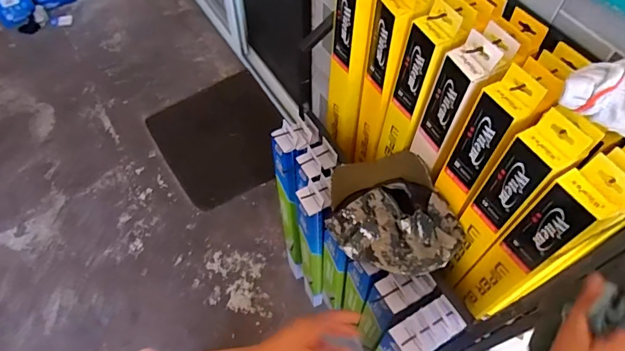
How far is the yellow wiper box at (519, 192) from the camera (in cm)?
57.0
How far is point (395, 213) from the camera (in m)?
0.622
